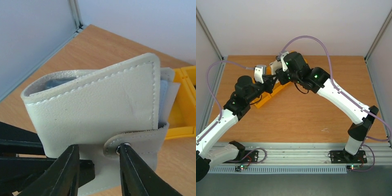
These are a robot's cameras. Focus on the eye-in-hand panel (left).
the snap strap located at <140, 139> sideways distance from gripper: right: 24 mm
